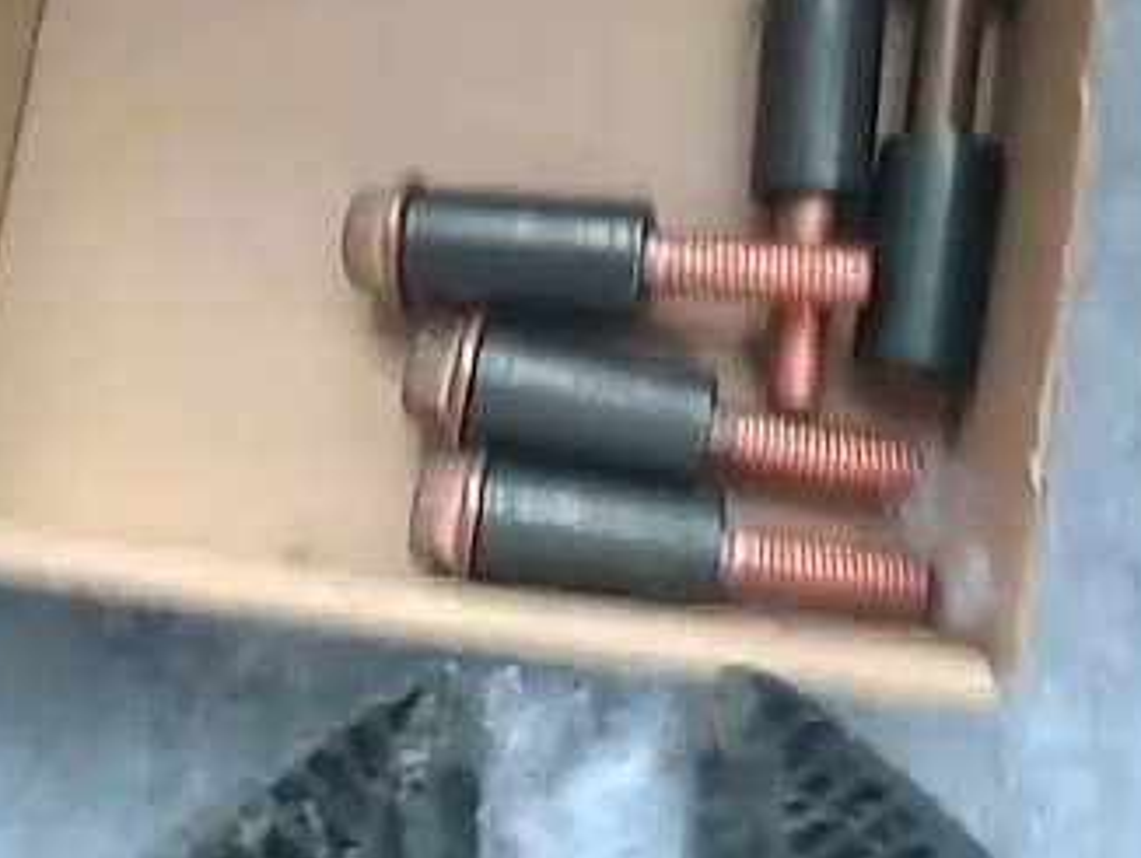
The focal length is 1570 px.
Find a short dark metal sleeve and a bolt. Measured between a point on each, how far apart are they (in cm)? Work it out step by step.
Short dark metal sleeve: at (554, 397), depth ≈ 21.9 cm
Bolt: at (491, 520), depth ≈ 21.8 cm
Gap in the image plane ≈ 1.9 cm
Depth gap = 21.9 − 21.8 = 0.1 cm
Distance = √(gap in the image plane² + depth gap²) = √(1.9² + 0.1²) = 1.9 cm
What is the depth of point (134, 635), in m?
0.238
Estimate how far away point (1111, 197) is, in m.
0.240
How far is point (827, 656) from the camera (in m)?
0.185
